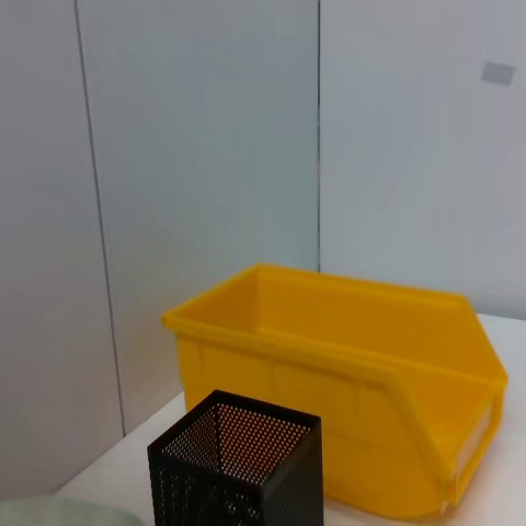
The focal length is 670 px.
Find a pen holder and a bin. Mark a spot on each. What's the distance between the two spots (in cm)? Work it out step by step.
Pen holder: at (239, 460), depth ≈ 41.5 cm
Bin: at (347, 373), depth ≈ 41.8 cm
Gap in the image plane ≈ 8.7 cm
Depth gap = 41.8 - 41.5 = 0.3 cm
Distance = √(gap in the image plane² + depth gap²) = √(8.7² + 0.3²) = 8.7 cm
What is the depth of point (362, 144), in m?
0.796
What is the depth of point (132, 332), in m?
0.558
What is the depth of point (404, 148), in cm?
77.4
